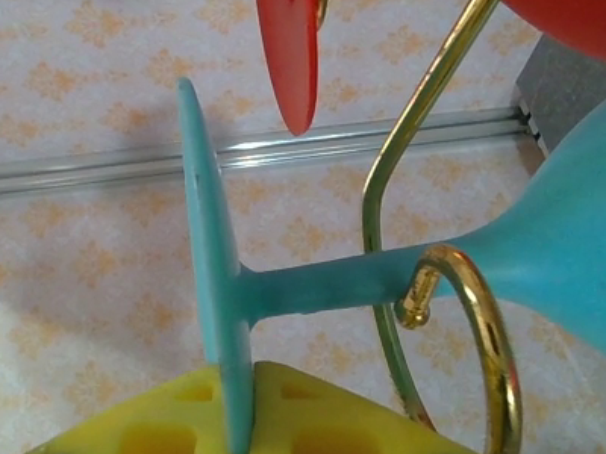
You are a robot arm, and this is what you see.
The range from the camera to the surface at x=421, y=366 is 644mm.
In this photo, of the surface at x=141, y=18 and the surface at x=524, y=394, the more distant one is the surface at x=524, y=394.
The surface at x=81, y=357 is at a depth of 622mm.
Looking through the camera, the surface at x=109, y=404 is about 603mm away.
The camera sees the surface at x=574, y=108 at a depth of 615mm.
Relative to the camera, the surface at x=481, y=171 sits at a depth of 758mm.
